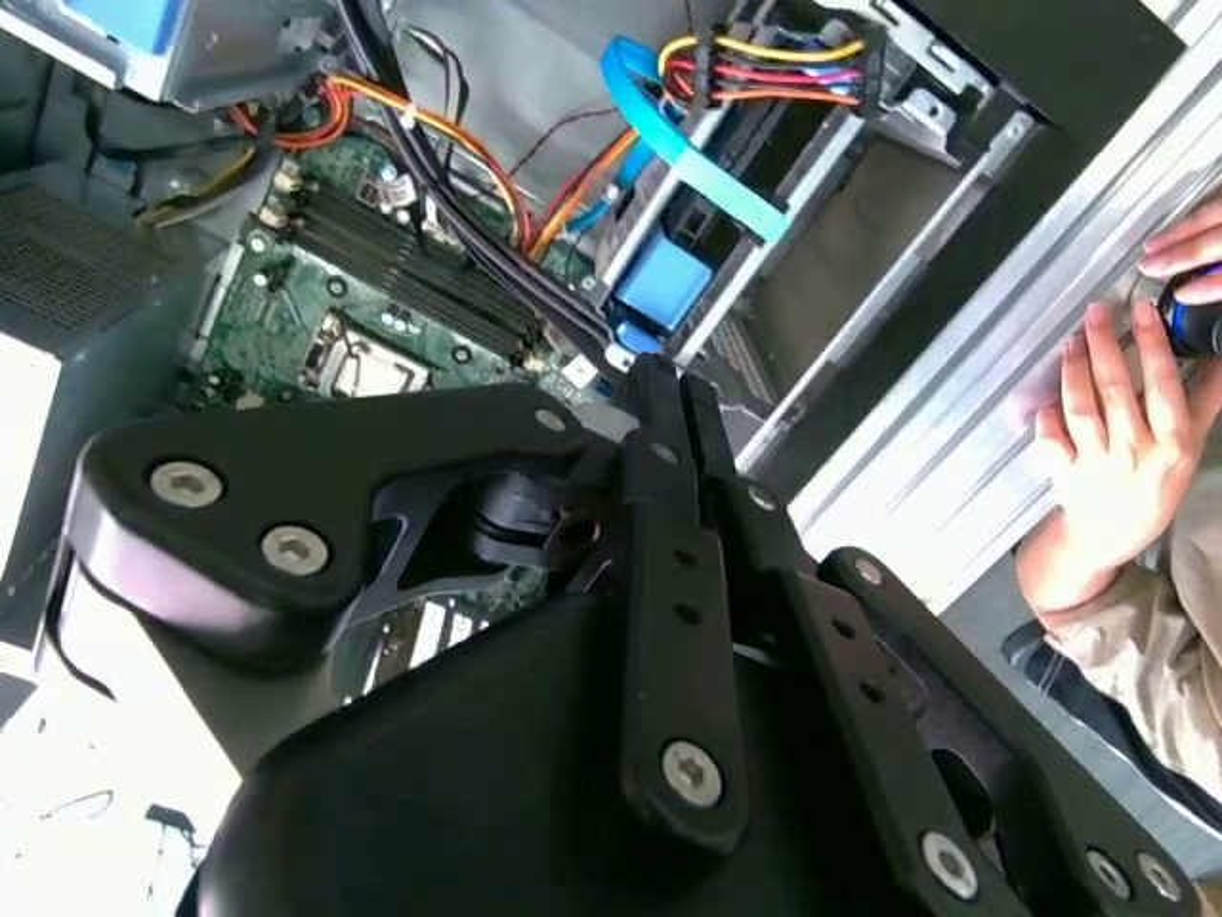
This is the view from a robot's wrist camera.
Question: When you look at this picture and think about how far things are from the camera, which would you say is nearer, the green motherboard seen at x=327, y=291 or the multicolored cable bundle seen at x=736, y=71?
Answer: multicolored cable bundle

